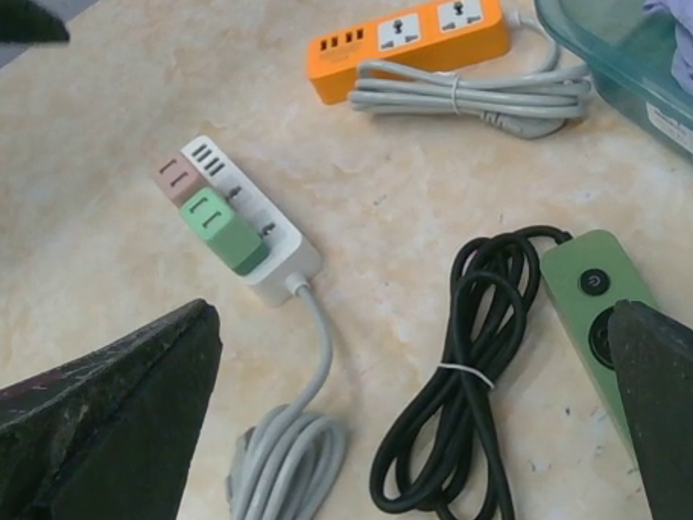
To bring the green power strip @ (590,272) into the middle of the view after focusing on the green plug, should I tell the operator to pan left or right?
right
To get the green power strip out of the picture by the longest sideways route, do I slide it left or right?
left
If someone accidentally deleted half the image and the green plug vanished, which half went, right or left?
left
